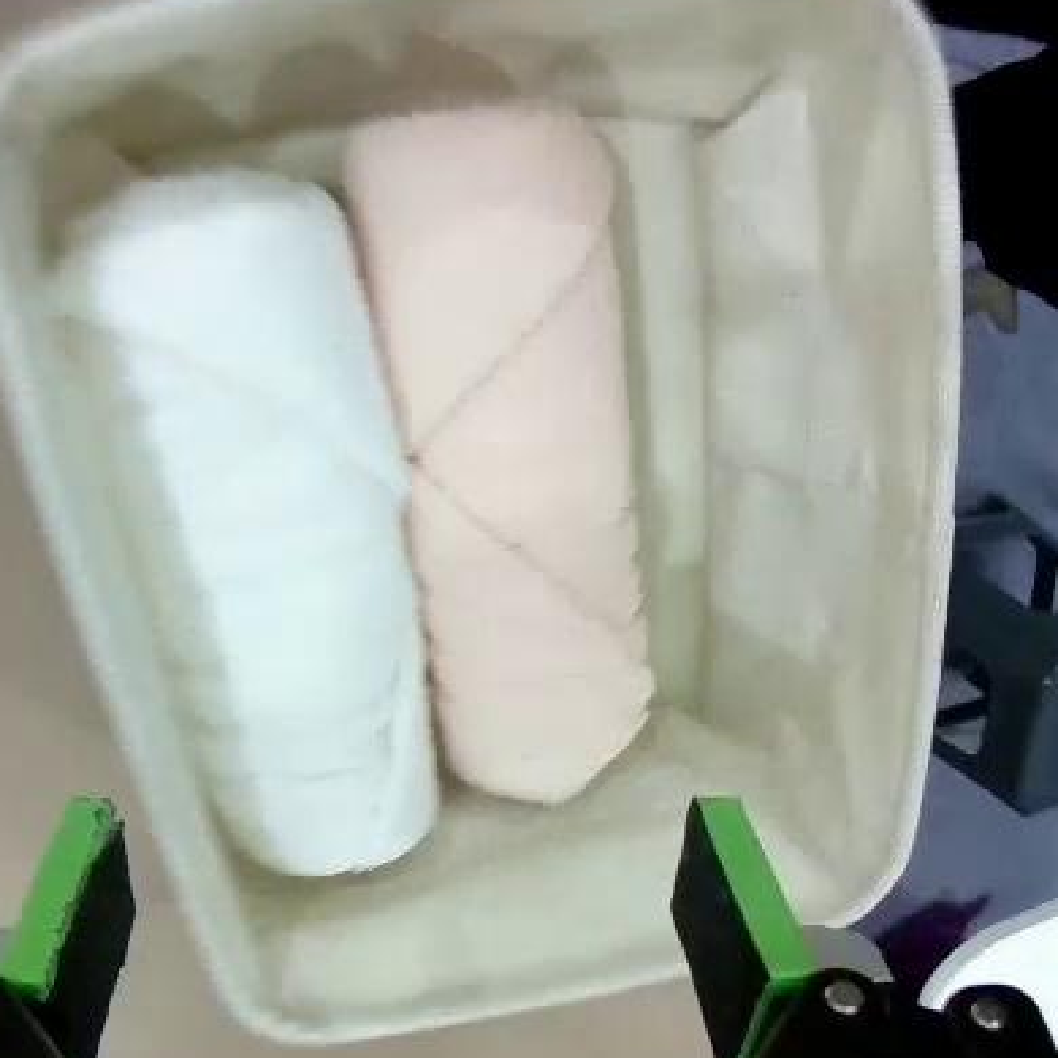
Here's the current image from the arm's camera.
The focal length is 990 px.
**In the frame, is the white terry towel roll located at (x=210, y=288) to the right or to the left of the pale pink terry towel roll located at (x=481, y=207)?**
Left.

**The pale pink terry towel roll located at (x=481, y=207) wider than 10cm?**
No.

